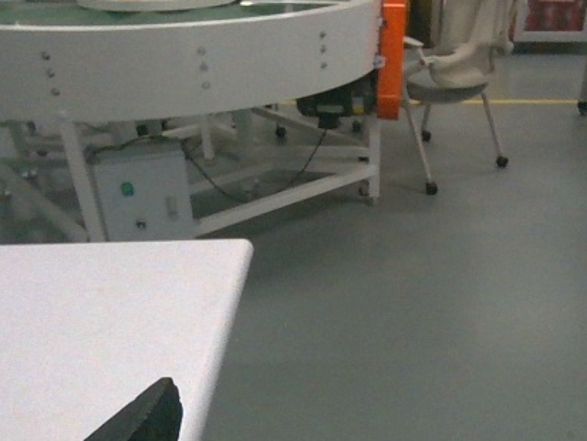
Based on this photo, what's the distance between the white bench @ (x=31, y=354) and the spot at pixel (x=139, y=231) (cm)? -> 132.3
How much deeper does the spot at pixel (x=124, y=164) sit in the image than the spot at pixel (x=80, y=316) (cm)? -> 115.5
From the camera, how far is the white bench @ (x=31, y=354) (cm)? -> 52.8
